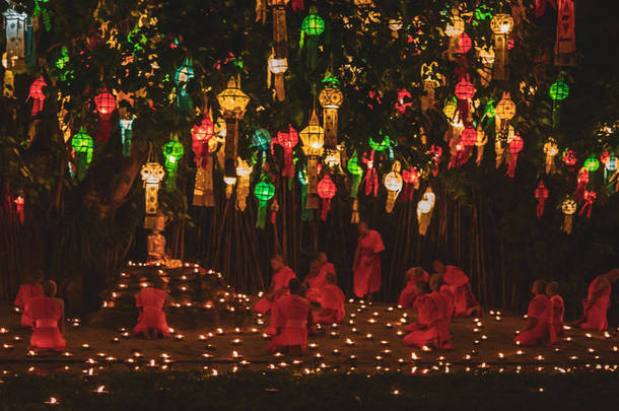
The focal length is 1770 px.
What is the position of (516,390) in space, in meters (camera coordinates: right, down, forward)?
(1.42, 1.27, 12.14)

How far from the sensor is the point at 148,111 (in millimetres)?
14684

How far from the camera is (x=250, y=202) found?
1139 inches

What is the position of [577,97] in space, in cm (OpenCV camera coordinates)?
(306, -123, 2015)

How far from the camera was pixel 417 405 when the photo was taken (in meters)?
10.8

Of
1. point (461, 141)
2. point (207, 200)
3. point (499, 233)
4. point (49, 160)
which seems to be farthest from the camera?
point (499, 233)

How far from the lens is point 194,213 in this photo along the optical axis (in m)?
29.2

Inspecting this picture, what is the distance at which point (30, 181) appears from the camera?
18339 mm

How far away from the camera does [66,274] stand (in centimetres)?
2288

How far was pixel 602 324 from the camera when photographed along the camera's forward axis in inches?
887

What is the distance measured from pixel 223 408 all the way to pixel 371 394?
1393mm

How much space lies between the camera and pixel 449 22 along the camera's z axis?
15.3 m

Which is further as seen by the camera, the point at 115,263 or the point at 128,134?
the point at 115,263

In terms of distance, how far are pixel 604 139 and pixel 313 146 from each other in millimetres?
5471

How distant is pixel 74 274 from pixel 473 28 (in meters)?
8.09

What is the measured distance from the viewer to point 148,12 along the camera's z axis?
53.5ft

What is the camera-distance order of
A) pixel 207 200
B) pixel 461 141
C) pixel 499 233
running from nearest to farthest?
1. pixel 207 200
2. pixel 461 141
3. pixel 499 233

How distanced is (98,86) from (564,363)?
18.4 feet

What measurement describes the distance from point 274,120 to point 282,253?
1328cm

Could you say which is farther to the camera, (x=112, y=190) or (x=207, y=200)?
(x=112, y=190)

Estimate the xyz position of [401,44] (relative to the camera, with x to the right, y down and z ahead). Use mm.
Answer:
(760, -1336, 14645)

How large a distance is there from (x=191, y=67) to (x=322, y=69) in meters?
1.07

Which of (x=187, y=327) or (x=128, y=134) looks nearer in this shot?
(x=128, y=134)
